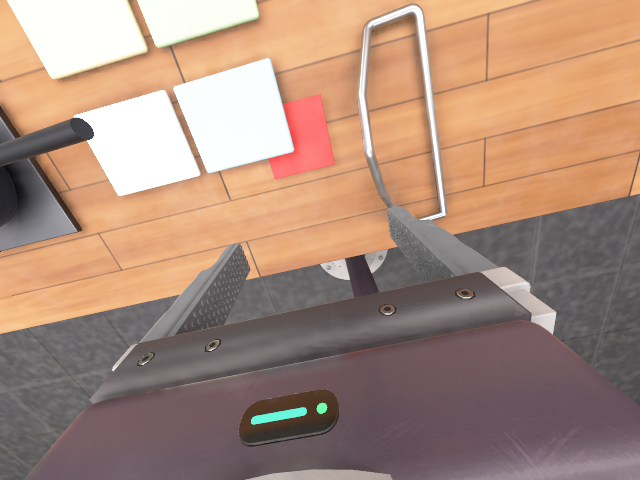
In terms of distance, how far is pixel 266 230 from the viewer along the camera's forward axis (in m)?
0.393

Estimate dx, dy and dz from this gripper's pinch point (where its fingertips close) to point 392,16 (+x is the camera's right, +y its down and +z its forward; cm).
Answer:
(8.6, -25.6, 9.5)

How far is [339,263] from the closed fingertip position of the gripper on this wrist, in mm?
1005

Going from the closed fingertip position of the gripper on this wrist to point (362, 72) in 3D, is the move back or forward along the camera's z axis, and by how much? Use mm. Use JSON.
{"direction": "forward", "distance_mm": 96}

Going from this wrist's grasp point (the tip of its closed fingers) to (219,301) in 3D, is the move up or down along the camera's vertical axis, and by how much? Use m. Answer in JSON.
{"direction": "down", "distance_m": 0.034}

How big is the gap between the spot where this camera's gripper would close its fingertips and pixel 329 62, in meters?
0.253

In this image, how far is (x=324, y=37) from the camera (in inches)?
11.68

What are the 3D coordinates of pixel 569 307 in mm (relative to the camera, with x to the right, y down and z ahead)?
(1471, 398, 1447)

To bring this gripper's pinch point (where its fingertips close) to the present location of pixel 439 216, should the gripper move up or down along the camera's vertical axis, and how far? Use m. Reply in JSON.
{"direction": "up", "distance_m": 0.036}

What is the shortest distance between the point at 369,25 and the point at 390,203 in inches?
8.22

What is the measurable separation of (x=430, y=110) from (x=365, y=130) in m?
0.108

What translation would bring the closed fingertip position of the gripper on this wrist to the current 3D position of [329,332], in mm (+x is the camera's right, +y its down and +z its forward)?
(6, 24, -122)

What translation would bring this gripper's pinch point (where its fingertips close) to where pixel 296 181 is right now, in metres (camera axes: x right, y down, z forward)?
(-0.032, -0.087, 0.178)

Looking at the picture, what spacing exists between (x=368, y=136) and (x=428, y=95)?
0.361 feet

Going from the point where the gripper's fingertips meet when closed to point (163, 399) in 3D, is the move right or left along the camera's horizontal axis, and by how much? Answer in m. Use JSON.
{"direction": "left", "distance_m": 0.033}

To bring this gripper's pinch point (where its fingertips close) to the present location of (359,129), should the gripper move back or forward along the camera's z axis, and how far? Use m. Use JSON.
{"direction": "forward", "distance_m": 0.152}

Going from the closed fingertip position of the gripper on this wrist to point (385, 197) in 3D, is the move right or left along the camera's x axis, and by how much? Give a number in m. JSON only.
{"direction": "right", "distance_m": 0.091}

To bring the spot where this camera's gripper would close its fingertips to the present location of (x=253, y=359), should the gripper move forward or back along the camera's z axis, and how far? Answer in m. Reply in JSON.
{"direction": "back", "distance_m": 0.124}

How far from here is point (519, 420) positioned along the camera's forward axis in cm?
3.7

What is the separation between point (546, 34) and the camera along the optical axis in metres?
0.299
